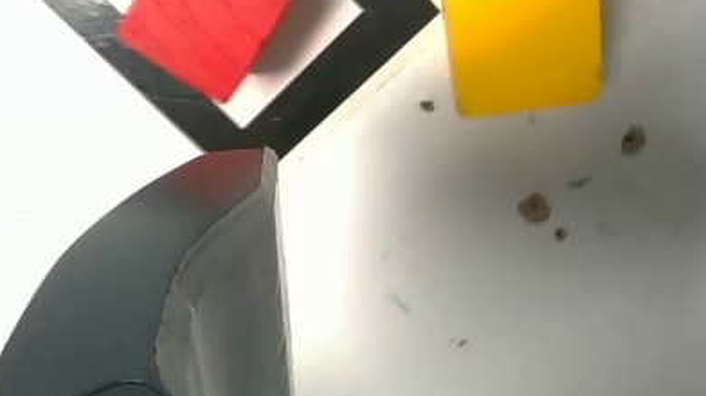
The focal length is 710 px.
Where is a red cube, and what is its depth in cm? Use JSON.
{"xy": [206, 13], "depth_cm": 20.7}
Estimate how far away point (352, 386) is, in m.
0.307
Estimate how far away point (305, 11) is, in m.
0.241
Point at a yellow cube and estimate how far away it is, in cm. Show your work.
Position in the image: (521, 9)
Edges: (447, 39), (599, 20)
Size in pixels = sqrt((599 - 447)**2 + (39 - 20)**2) = 153 px
True size ~ 4.0 cm
Distance from the camera = focal length * true size / size in pixels = 710 * 4.0 / 153 = 18.6 cm
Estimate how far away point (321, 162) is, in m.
0.264
